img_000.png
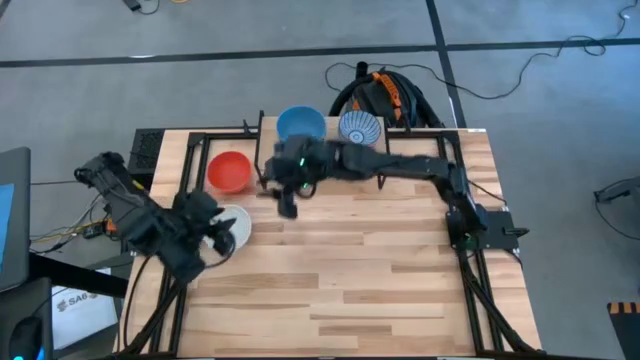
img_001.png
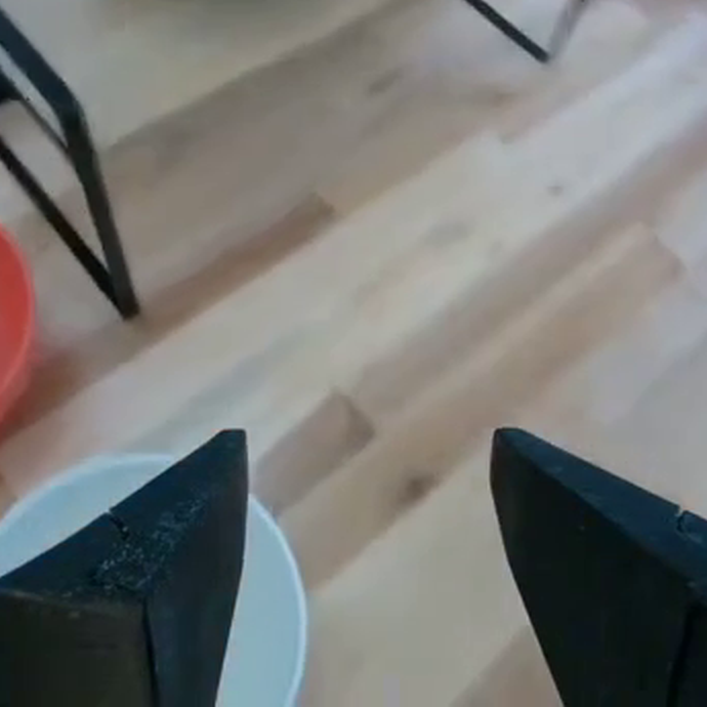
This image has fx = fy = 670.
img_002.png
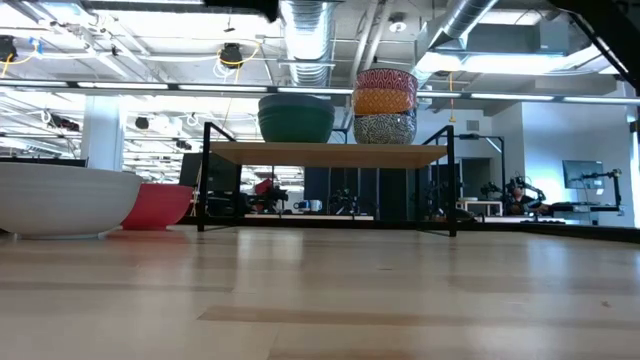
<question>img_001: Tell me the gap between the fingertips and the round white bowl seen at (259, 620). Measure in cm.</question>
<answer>24.0 cm.</answer>
